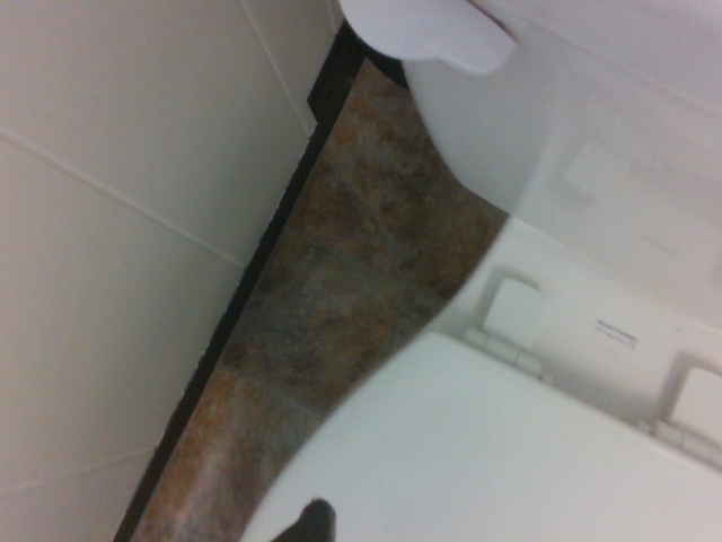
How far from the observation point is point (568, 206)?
0.420m

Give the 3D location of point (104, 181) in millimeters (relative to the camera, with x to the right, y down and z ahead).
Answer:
(-174, -56, 466)

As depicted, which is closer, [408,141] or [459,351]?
[459,351]

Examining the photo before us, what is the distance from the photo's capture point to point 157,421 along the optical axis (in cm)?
76.8

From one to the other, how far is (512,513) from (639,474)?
0.085m

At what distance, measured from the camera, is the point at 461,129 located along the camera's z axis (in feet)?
1.249

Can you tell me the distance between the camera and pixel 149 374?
0.685m

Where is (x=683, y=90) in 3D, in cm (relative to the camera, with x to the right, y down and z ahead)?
(10.9, -5.9, 23.5)

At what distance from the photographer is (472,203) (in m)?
0.945

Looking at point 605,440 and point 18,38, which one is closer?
point 18,38

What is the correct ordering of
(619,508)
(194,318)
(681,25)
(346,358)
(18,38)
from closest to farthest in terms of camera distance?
1. (681,25)
2. (18,38)
3. (619,508)
4. (194,318)
5. (346,358)

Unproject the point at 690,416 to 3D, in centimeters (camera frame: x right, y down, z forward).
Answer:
(23.1, 10.7, 48.6)

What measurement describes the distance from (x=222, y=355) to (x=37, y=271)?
0.497 meters

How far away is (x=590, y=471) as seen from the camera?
447 mm

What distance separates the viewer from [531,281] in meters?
0.532

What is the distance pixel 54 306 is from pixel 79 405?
133 millimetres

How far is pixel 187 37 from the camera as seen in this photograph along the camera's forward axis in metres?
0.496

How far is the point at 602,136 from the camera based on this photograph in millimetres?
299

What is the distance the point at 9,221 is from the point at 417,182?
63.5cm

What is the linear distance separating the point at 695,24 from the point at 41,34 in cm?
31.2

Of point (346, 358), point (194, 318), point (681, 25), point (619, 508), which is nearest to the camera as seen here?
point (681, 25)

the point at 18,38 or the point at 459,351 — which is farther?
the point at 459,351

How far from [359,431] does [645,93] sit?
0.299 metres
